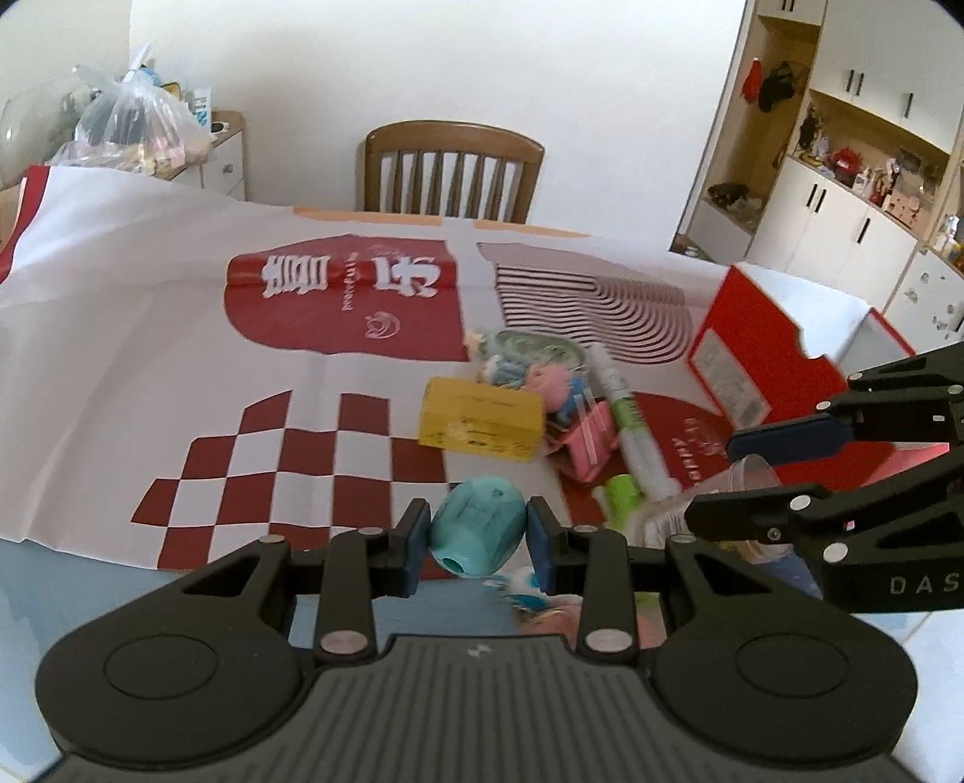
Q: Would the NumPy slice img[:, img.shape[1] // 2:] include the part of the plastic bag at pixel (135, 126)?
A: No
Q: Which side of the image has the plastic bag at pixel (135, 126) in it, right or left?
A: Left
